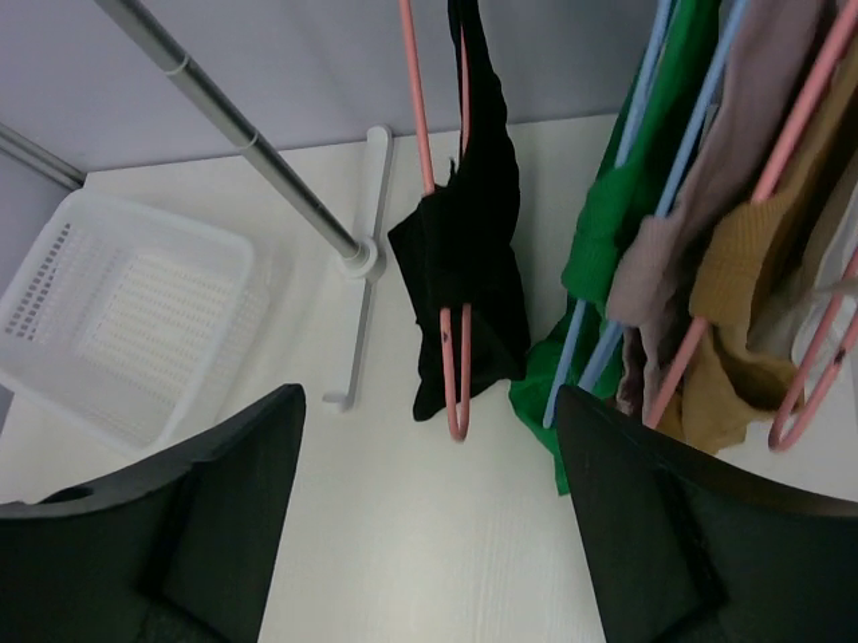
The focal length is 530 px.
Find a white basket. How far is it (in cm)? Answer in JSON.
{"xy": [132, 307], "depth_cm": 73.5}
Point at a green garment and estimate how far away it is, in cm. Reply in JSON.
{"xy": [624, 194], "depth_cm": 20.1}
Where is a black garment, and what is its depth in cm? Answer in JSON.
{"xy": [451, 247], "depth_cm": 23.1}
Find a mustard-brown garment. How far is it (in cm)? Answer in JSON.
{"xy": [733, 387], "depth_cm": 31.5}
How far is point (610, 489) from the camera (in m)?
0.104
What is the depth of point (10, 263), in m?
0.796
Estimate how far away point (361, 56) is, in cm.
56.9
